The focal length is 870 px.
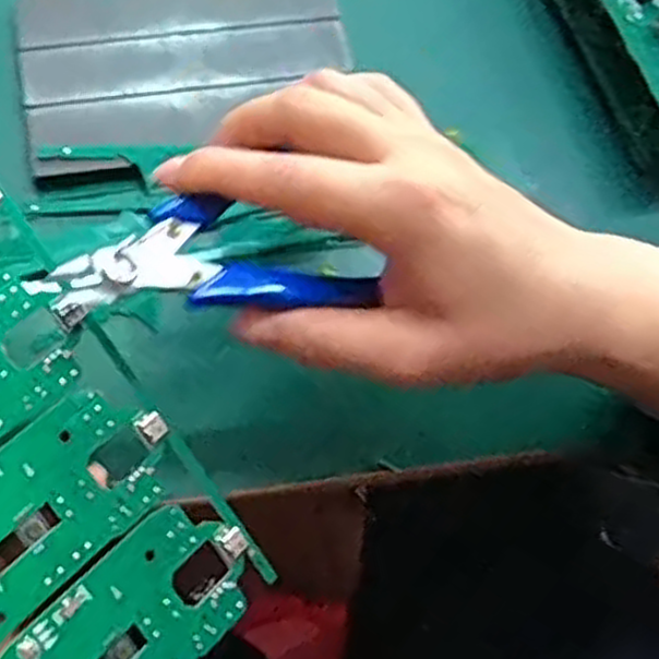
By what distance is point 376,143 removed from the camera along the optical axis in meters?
0.276

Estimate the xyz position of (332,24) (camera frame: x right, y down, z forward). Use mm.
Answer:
(-1, -140, 404)

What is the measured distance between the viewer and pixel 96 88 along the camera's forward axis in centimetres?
37.0

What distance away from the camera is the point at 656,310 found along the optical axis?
304 mm

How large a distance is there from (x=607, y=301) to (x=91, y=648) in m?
0.193

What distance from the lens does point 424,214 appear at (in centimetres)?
26.3

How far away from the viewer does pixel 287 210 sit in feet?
0.891

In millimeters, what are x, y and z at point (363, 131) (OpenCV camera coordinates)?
(9, -62, 277)

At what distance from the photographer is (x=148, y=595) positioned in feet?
0.922

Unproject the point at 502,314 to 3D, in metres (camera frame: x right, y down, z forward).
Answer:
(0.049, -0.005, 0.279)

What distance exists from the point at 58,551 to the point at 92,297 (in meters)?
0.081

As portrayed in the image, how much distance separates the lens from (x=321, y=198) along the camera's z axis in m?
0.267

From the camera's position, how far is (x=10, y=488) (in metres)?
0.261

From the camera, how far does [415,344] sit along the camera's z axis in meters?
0.281

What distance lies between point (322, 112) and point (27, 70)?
164 mm

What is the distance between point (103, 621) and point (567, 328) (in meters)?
0.170

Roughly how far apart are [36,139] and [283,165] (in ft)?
0.477
